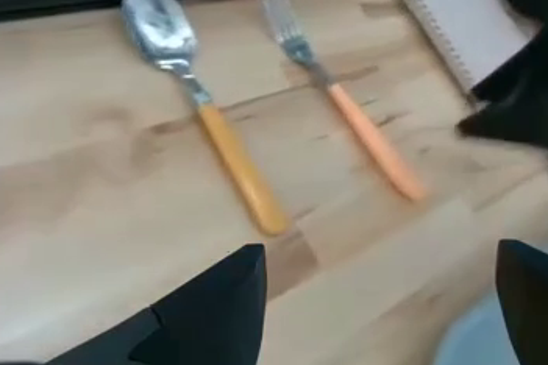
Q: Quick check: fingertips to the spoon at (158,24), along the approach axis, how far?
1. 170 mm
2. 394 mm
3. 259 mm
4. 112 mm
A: 3
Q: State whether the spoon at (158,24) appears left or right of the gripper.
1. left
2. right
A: 1
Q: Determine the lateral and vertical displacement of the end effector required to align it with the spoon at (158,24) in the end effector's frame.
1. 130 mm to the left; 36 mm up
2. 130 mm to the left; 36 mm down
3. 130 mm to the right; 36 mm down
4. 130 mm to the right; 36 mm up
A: 1
